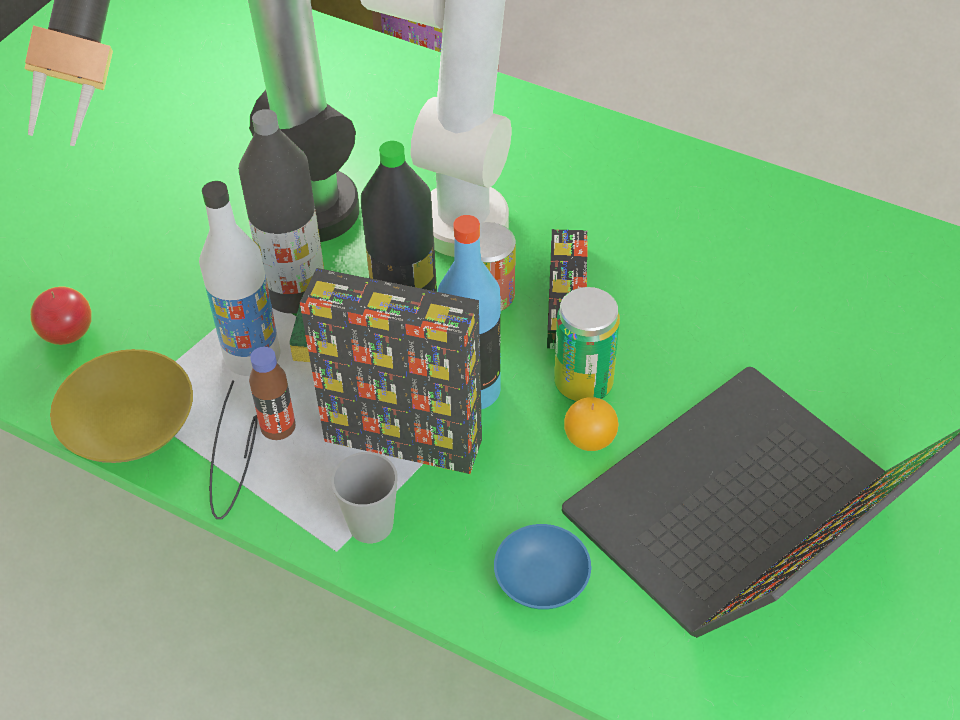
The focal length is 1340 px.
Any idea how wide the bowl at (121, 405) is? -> Around 0.6 feet
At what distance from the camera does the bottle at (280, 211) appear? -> Around 5.6 feet
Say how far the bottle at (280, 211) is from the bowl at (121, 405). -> Around 1.1 feet
